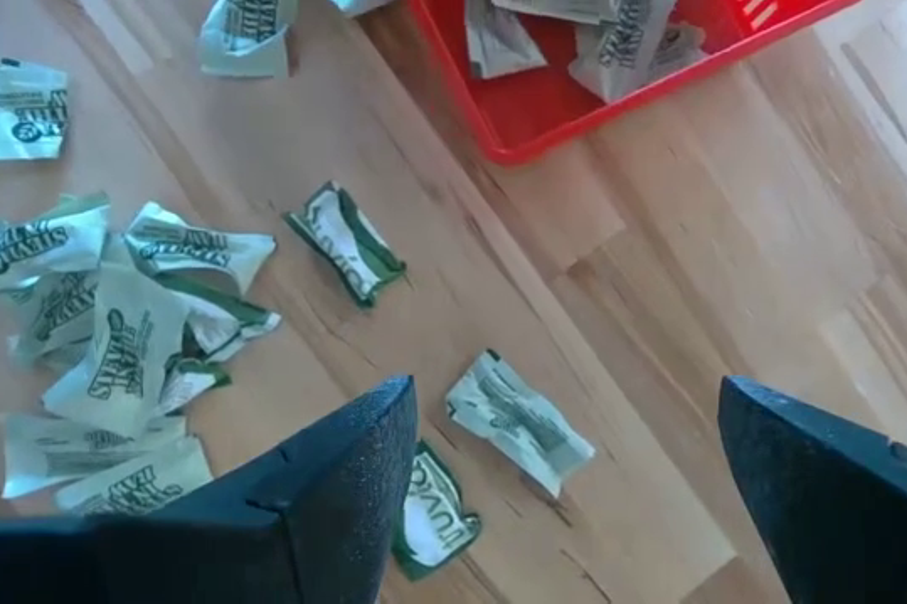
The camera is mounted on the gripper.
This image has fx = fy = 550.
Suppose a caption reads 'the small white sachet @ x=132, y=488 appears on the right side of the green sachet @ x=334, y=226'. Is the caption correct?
no
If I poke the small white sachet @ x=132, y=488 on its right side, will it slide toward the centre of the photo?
no
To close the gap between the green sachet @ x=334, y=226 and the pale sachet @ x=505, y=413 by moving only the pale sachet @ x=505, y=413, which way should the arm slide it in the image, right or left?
left
